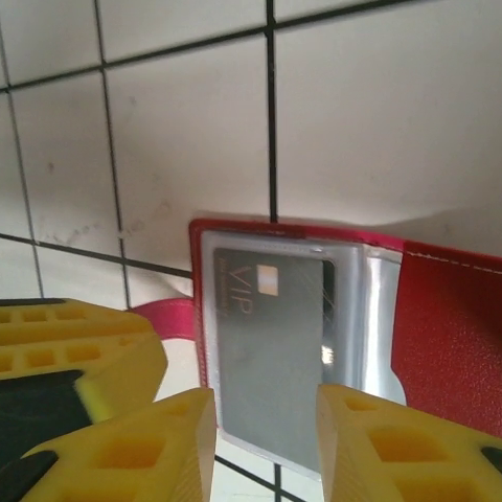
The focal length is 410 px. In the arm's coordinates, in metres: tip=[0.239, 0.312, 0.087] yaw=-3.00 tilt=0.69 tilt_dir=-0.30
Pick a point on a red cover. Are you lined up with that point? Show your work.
Red cover: pixel (492, 332)
Going straight down, the gripper lands at: (376, 322)
Offset right in the image ≈ 0.036 m
Offset up in the image ≈ 0.008 m (measured in the arm's xy plane; from this camera angle, the point appears below the landing spot)
Image right, in the arm's axes = (cos(yaw), sin(yaw)) = (cos(-3.00), sin(-3.00)) = (-0.990, -0.141)
Image up, in the arm's axes = (-sin(yaw), cos(yaw)) = (0.141, -0.990)
Move = offset right · image right + offset up · image up = 0.036 · (-0.990, -0.141) + 0.008 · (0.141, -0.990) = (-0.035, -0.013) m
Target = tip + move = (0.239, 0.312) + (-0.035, -0.013) = (0.204, 0.299) m
Distance to move = √((-0.035)² + (-0.013)²) = 0.037 m
Lined up (within 0.02 m)? 0.037 ≥ 0.02, so no
